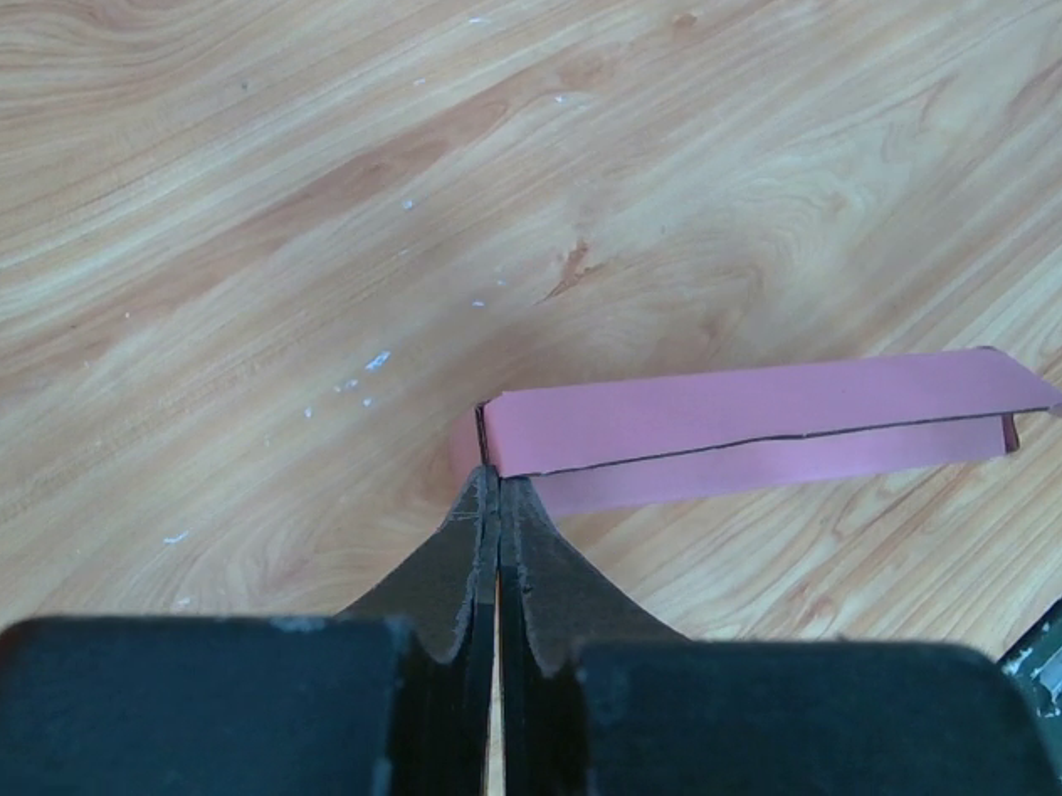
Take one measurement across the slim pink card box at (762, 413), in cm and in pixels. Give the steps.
Physical size: about 2.6 cm
Endpoints: (758, 369), (769, 486)
Apparent size = sqrt((769 - 758)^2 + (486 - 369)^2) = 118 px
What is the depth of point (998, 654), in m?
0.261
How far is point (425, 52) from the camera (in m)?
0.250
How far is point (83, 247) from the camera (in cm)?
21.7
